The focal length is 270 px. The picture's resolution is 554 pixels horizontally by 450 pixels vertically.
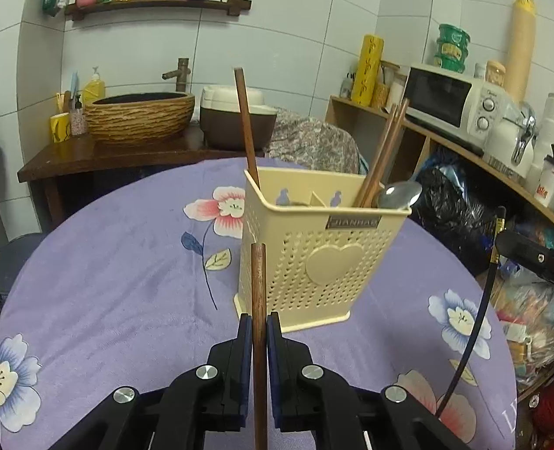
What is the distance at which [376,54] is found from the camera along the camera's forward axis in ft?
3.213

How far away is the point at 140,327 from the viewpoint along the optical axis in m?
0.233

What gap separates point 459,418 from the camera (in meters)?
0.190

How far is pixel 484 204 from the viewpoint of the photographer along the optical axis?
0.653 m

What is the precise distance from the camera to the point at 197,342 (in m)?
0.236

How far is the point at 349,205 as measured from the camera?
10.95 inches

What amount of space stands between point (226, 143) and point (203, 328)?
609 millimetres

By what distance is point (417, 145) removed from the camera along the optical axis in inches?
39.74

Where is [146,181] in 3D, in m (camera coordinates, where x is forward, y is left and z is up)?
(0.488, 0.258, 0.092)

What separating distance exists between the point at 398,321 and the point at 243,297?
8.12 inches

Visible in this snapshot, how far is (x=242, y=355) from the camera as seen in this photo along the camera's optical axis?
0.084 meters

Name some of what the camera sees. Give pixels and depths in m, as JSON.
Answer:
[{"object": "purple flowered cloth", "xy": [106, 287], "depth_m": 0.262}, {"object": "metal spoon", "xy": [399, 196], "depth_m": 0.235}, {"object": "microwave", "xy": [447, 104], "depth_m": 0.764}, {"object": "brown wooden chopstick", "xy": [258, 274], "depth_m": 0.119}, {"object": "cream perforated utensil holder", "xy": [320, 274], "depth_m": 0.230}, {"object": "wicker basin", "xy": [139, 115], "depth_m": 0.631}]

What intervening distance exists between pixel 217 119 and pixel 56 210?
0.579 metres

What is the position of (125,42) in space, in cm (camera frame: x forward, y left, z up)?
(77.6, 58.8, 76.8)

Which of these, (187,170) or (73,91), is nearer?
(187,170)

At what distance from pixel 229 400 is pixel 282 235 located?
132mm

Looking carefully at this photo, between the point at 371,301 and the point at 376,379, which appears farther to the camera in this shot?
the point at 371,301

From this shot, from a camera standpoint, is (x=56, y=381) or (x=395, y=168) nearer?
(x=56, y=381)
